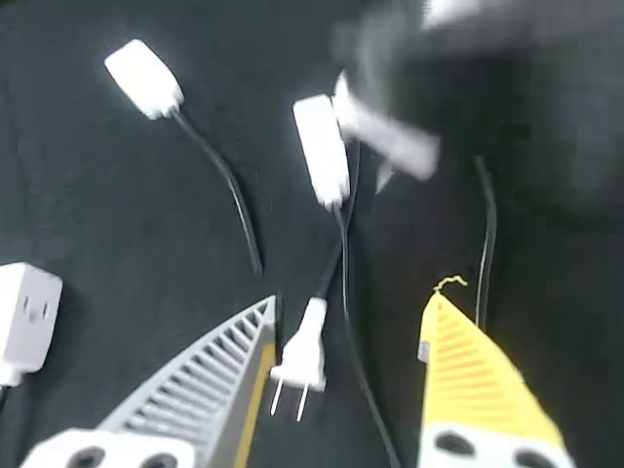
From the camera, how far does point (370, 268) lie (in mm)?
232

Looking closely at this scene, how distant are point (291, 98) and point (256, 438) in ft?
0.651

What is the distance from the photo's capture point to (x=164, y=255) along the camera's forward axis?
0.247 meters

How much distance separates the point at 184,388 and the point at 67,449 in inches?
0.94

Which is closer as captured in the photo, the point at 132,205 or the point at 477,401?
the point at 477,401

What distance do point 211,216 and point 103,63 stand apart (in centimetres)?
15.6

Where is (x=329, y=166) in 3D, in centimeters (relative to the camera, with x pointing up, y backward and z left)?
(3.2, -23.3, -1.5)

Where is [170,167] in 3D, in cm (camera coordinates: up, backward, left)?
(3.7, -27.3, 8.1)

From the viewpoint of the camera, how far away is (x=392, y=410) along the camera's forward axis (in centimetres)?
20.2

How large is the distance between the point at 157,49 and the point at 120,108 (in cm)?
5.5

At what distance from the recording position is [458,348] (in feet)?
0.321

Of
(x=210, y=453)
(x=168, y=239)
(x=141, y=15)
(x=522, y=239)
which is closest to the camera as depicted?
(x=210, y=453)

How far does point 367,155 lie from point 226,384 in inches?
7.63

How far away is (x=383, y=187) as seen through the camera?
0.252 metres

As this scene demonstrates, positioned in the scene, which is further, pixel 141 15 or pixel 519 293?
pixel 141 15

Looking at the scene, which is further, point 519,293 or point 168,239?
point 168,239

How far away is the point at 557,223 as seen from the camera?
0.232 metres

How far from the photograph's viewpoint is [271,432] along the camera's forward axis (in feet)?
0.664

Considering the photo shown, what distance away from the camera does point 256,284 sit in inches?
9.23

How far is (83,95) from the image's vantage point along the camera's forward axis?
30.7 cm

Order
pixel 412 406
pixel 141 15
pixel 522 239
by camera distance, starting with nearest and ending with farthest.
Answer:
pixel 412 406
pixel 522 239
pixel 141 15

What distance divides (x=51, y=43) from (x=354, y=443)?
0.344 metres

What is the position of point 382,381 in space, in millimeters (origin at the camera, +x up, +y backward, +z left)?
(-72, -208, -38)
